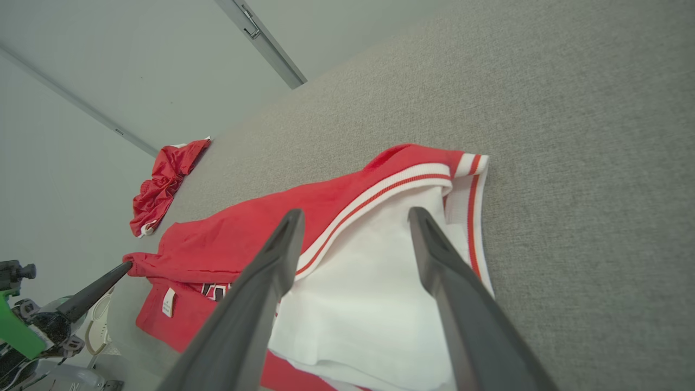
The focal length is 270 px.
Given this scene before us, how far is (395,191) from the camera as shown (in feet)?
0.464

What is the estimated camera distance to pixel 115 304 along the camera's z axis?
47.0 cm

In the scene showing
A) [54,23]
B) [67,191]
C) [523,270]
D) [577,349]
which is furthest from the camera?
[67,191]

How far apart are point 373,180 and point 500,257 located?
0.268 feet

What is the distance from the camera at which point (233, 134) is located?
0.512 m

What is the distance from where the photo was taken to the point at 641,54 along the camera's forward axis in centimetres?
15.0

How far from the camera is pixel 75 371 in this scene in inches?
33.27

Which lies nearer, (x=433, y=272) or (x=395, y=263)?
(x=433, y=272)

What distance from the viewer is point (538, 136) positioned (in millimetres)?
160

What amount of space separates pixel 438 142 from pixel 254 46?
74.3 centimetres

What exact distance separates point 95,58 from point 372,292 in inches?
50.03

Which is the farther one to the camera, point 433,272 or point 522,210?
point 522,210

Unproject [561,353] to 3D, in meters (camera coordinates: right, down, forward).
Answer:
(0.097, 0.072, 0.117)

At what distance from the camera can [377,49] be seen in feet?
1.149

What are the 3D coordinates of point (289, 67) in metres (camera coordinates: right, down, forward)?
(-0.169, -0.375, 0.787)

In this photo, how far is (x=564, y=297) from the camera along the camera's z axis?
123mm

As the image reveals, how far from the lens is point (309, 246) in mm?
196

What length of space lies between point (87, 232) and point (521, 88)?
1460 mm

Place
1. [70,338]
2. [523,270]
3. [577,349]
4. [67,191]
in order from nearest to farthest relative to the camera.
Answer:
[577,349], [523,270], [70,338], [67,191]

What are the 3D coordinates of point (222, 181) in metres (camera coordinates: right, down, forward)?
(-0.182, -0.020, 0.393)

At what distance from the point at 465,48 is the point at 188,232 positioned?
36.8 centimetres

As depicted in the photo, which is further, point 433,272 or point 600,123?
point 600,123

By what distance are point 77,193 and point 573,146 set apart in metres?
1.502
